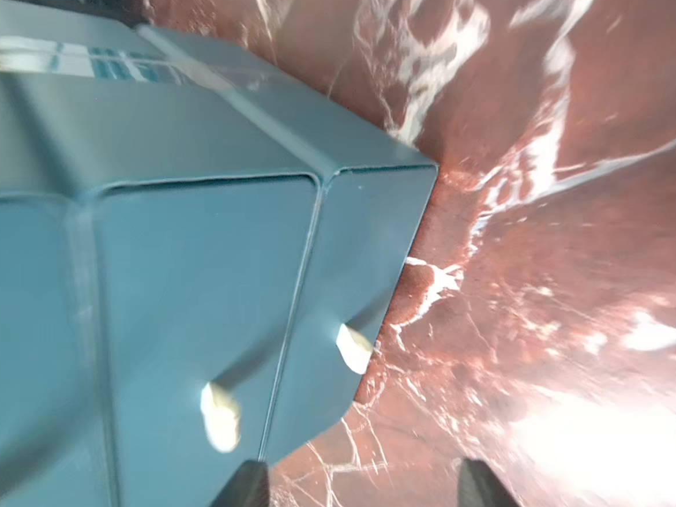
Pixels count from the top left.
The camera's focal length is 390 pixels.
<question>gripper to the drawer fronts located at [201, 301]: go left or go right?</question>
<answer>Left.</answer>
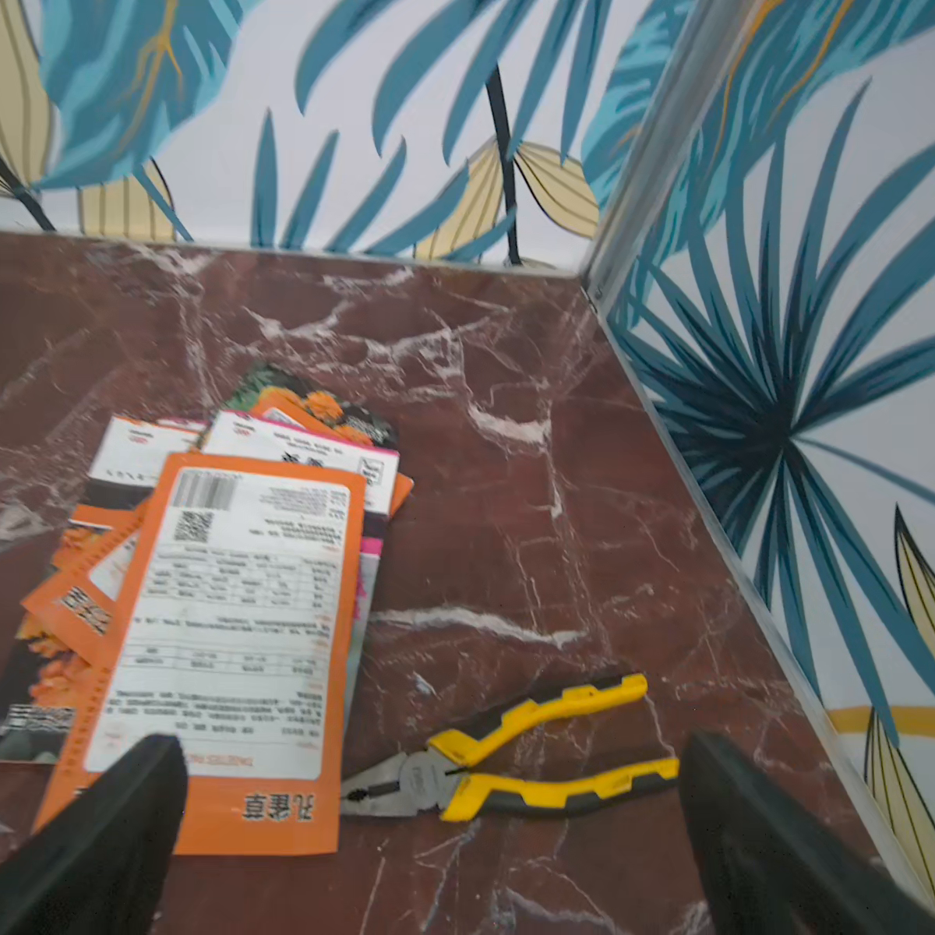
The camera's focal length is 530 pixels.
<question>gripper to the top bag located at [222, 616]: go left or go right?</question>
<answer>Left.</answer>
